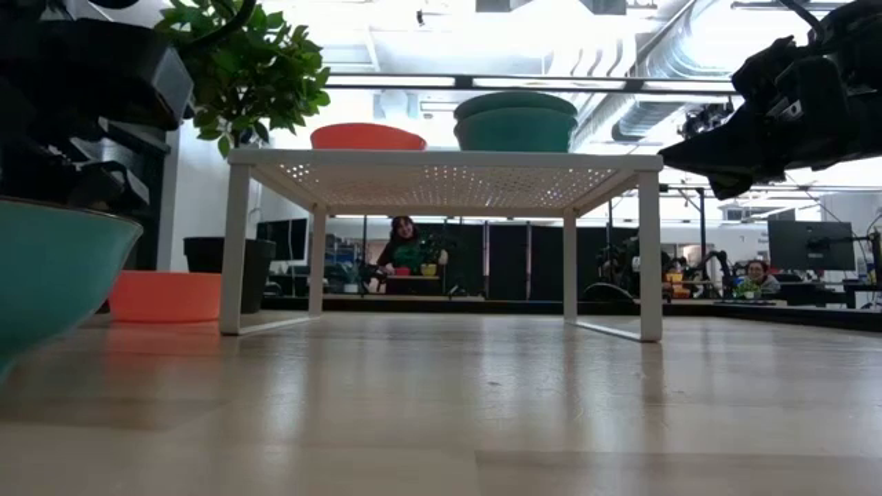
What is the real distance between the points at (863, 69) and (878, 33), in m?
0.028
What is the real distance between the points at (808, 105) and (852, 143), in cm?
9.5
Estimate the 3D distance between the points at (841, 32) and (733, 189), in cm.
15.2
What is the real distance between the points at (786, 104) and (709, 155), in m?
0.064
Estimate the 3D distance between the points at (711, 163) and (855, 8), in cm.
17.1
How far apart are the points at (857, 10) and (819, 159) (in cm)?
12.8
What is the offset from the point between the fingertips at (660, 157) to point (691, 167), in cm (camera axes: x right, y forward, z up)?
2.5, -0.5, -1.0
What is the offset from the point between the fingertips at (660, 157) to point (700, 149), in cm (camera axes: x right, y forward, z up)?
2.7, -1.8, 0.4
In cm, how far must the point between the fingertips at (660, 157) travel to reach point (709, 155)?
3.9
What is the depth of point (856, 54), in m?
0.382
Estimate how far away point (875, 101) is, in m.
0.367
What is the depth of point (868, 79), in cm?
38.4
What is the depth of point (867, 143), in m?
0.372
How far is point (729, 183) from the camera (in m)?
0.429
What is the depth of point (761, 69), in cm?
39.8
